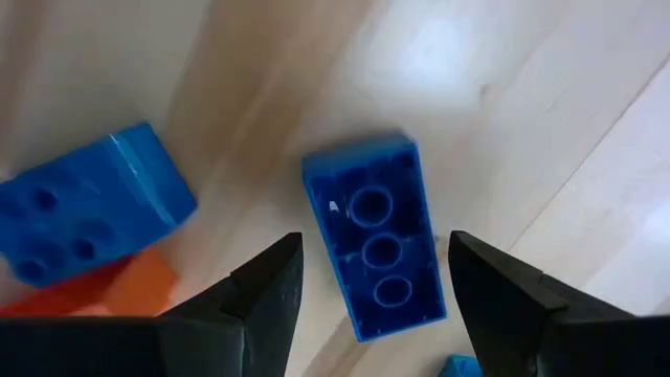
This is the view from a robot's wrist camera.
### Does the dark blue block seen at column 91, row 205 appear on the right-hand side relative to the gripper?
No

